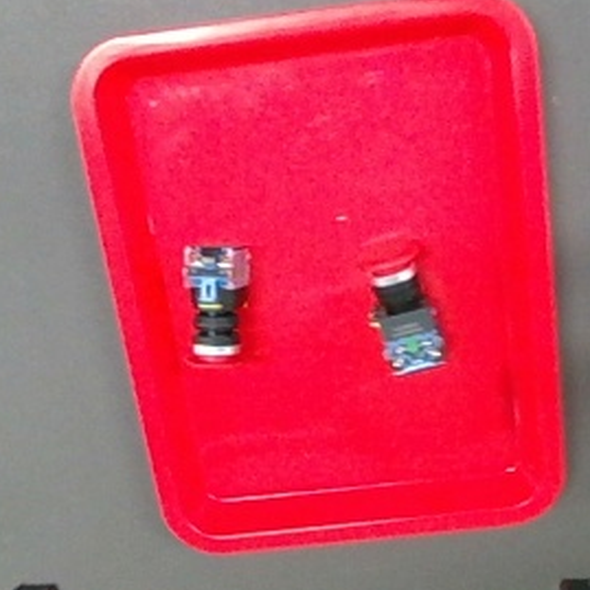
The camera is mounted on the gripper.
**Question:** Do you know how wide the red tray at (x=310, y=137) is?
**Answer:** Approx. 0.266 m.

